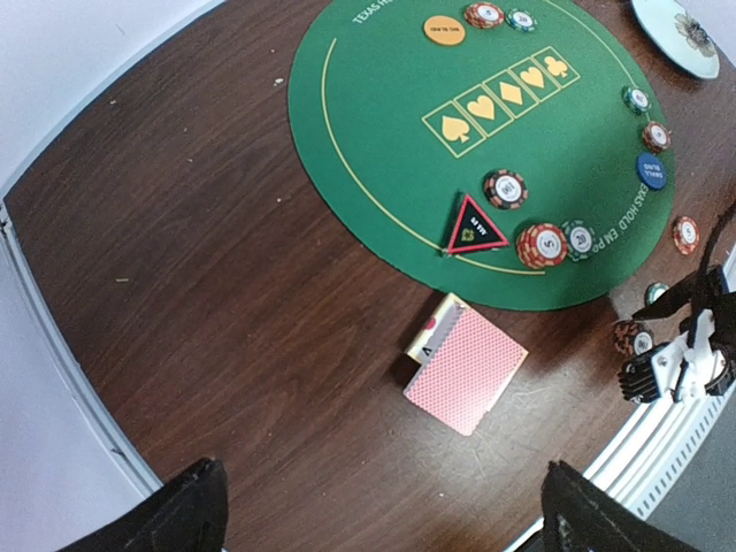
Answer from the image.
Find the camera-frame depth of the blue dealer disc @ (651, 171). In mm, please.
376
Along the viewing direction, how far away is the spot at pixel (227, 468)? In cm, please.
31.7
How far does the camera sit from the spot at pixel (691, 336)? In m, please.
0.225
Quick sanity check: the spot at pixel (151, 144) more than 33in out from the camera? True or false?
False.
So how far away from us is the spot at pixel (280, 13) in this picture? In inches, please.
15.1
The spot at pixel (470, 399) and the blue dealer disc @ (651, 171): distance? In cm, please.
35.4
